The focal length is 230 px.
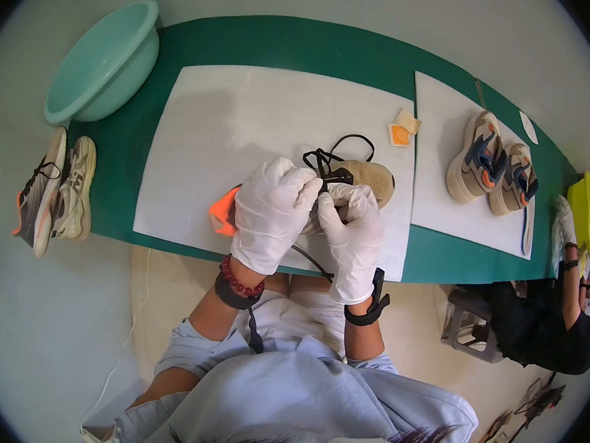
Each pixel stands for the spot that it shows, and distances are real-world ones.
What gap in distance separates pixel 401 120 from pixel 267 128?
0.260 meters

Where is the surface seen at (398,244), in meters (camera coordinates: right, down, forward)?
(0.186, 0.041, 0.377)

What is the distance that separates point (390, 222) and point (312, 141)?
196 millimetres

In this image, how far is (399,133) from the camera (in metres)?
0.381

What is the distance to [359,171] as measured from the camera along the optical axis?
0.313m

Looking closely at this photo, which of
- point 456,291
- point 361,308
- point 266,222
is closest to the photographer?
point 266,222

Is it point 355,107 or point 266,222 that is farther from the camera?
point 355,107

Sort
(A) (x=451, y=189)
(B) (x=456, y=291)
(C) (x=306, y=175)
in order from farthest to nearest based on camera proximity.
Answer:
(B) (x=456, y=291), (A) (x=451, y=189), (C) (x=306, y=175)

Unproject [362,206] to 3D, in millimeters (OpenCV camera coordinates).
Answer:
(80, -18, 262)

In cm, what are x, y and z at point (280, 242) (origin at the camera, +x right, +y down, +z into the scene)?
(-1.6, 2.2, 24.3)

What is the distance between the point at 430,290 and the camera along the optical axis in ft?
3.572

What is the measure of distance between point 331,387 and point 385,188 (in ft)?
0.910

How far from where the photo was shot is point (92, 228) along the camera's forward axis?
0.363m

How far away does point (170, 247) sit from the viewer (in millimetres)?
370

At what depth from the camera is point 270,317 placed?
1.576 ft

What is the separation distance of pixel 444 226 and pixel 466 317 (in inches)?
51.37

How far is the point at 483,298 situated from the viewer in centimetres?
70.5

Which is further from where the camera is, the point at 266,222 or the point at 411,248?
the point at 411,248

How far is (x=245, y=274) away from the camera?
253 millimetres

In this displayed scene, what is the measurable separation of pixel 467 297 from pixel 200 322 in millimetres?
1215

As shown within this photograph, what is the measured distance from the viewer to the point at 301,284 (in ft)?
1.952

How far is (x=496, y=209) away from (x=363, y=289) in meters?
0.394

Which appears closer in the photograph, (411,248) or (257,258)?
(257,258)
